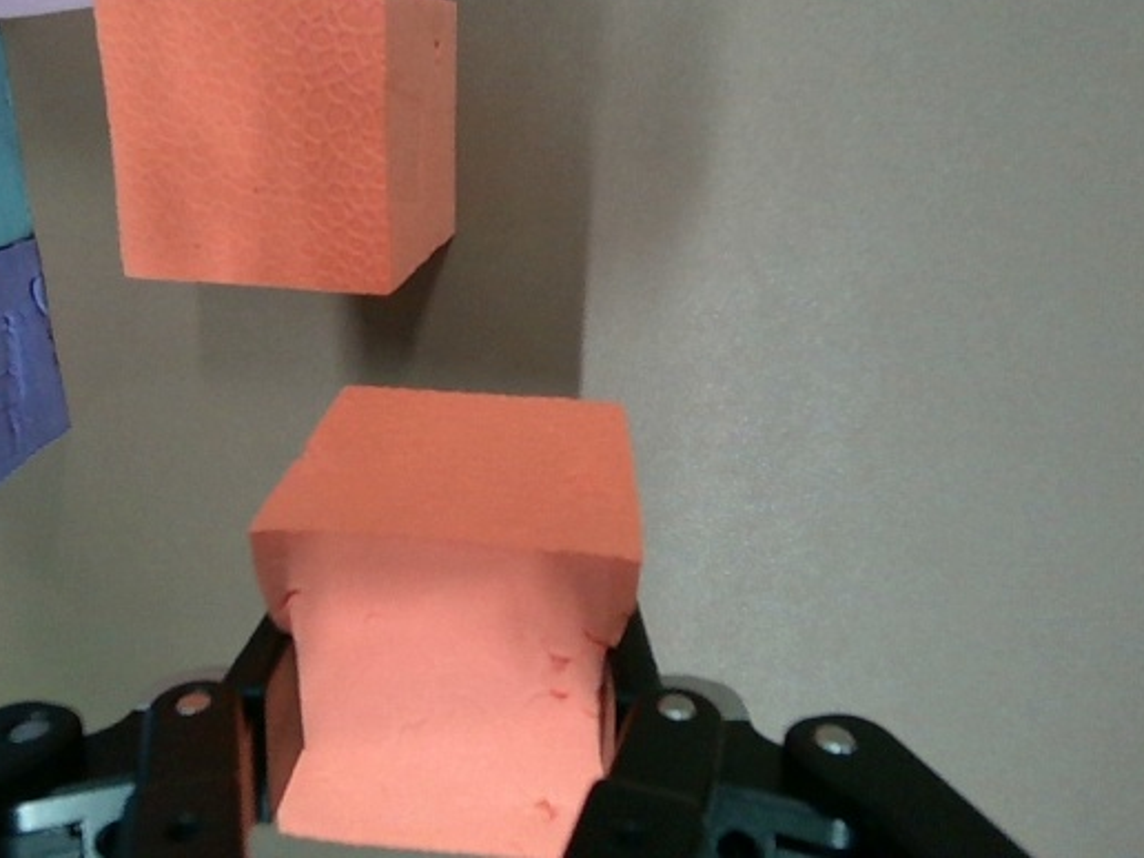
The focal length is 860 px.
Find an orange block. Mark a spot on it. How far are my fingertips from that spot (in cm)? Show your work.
Where the fingertips would meet: pixel (458, 660), depth ≈ 16.4 cm
Orange block: pixel (280, 114), depth ≈ 16.5 cm
Forward = object depth - fingertip depth = 16.5 - 16.4 = 0.1 cm
Right of the fingertips ≈ -3.4 cm
Down from the fingertips ≈ -10.5 cm
Straight-line distance = sqrt(forward^2 + right^2 + down^2) = sqrt(0.1^2 + (-3.4)^2 + (-10.5)^2) = 11.0 cm
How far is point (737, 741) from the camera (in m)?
0.114
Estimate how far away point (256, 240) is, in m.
0.174
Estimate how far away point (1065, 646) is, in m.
0.244
